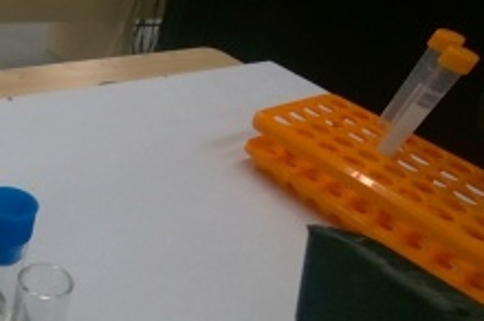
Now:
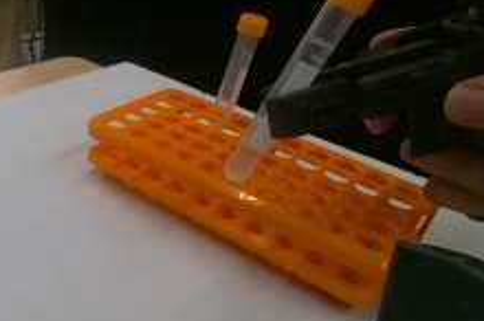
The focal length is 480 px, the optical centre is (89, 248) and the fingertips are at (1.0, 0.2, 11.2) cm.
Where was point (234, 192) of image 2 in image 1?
[403, 204]
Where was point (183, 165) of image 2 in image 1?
[351, 170]
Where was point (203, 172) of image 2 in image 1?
[371, 180]
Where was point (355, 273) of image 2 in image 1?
out of view
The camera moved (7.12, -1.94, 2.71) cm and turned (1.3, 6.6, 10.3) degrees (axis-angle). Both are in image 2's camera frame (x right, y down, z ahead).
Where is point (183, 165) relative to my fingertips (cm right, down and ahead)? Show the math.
Match in image 1: (351, 170)
Lens distortion: small
Corrected for the turn = (351, 170) rotated by (-1.3, -6.6, -10.3) degrees = (267, 147)
Parallax in x = 267 - 183 = 84 px
Pixels from centre = 267 - 89 = 178 px
Depth = (focal length · move right - pixels from centre · move ahead) / parallax = (480 · 7.12 - 178 · 2.71) / 84 = (3417.6 - 482.38) / 84 = 2935.22 / 84 = 34.9 cm
Right of the camera = (x - centre x) · depth / focal length = (183 - 89) · 34.9 / 480 = 6.8 cm
Down from the camera = (y - centre y) · depth / focal length = (165 - 248) · 34.9 / 480 = -6.0 cm
From the fingertips = (right, down, depth) - fingertips = (6.8, -6.0, 34.9) - (1.0, 0.2, 11.2) = (5.8, -6.2, 23.7) cm
If I closed now, would that point be between the fingertips? no
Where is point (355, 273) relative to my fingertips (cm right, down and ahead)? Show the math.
Match in image 1: out of view, so can't triangulate
Estimated depth ≈ 29.8 cm
Right of the camera = (x - centre x) · depth / focal length = (355 - 89) · 29.8 / 480 = 16.5 cm
Down from the camera = (y - centre y) · depth / focal length = (273 - 248) · 29.8 / 480 = 1.6 cm
From the fingertips = (right, down, depth) - fingertips = (16.5, 1.6, 29.8) - (1.0, 0.2, 11.2) = (15.5, 1.4, 18.6) cm
If I closed now, would that point be between the fingertips? no
